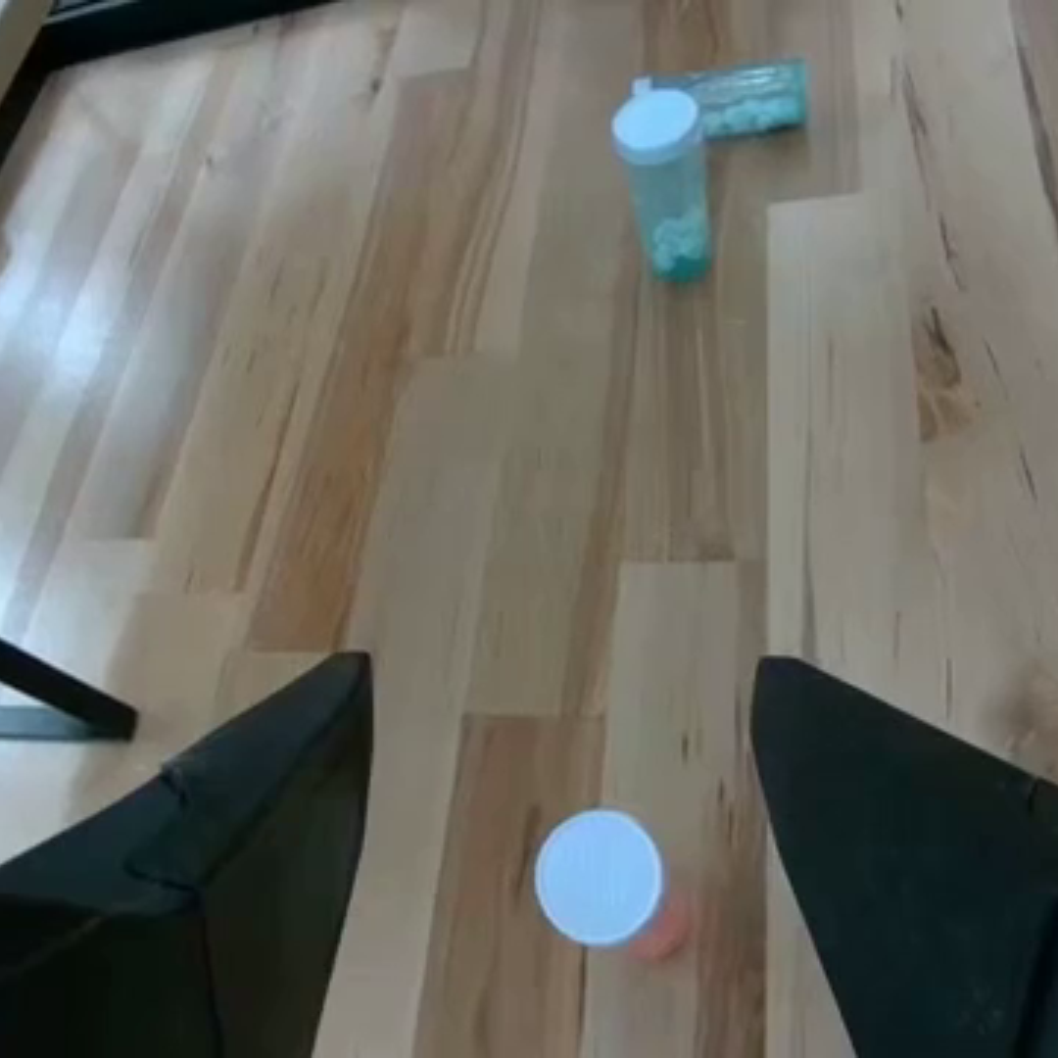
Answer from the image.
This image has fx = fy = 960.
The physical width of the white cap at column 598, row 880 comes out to 0.027 meters.
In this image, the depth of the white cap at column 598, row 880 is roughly 0.191 meters.
